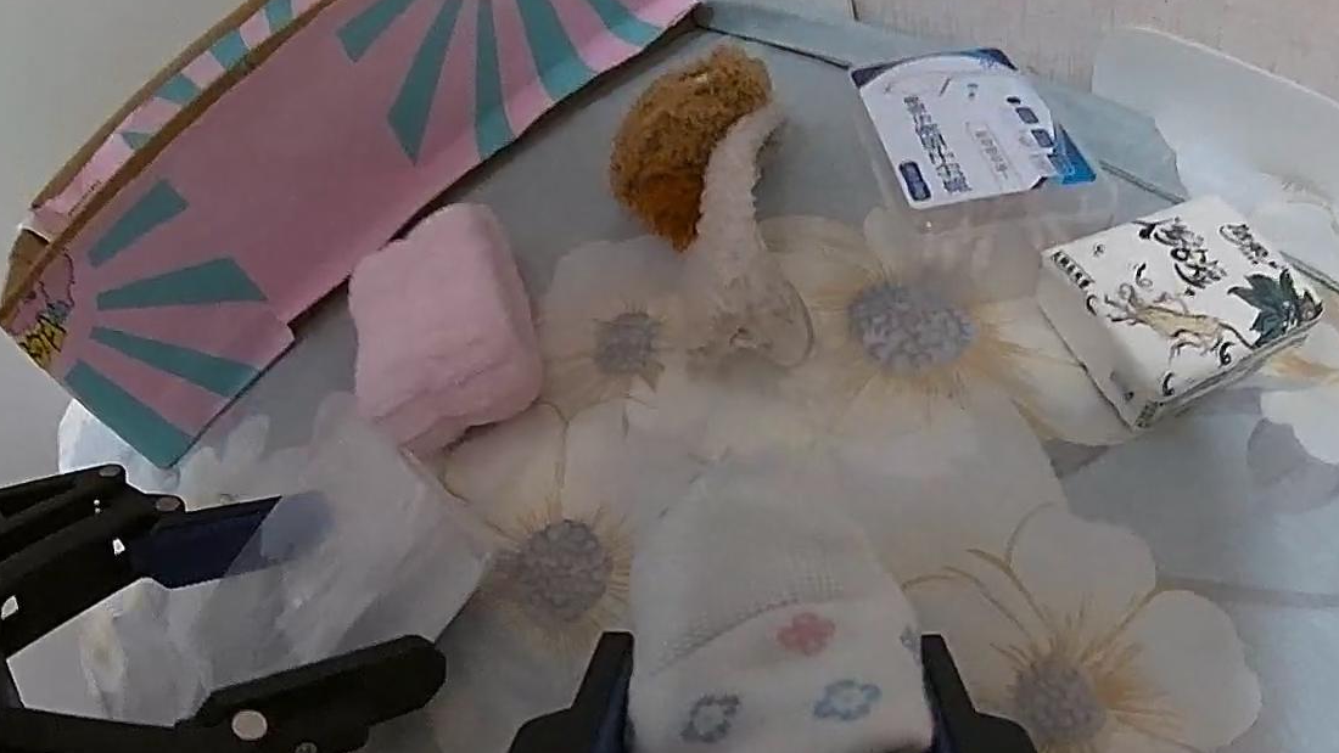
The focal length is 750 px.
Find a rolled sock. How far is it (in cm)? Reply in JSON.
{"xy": [778, 709], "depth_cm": 8.7}
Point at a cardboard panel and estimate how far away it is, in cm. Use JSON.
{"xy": [340, 150], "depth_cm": 20.3}
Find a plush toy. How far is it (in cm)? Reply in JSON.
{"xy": [687, 142], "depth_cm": 17.3}
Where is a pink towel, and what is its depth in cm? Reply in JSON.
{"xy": [442, 331], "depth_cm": 16.6}
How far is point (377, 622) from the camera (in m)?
0.152
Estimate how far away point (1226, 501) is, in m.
0.132
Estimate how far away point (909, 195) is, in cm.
15.4
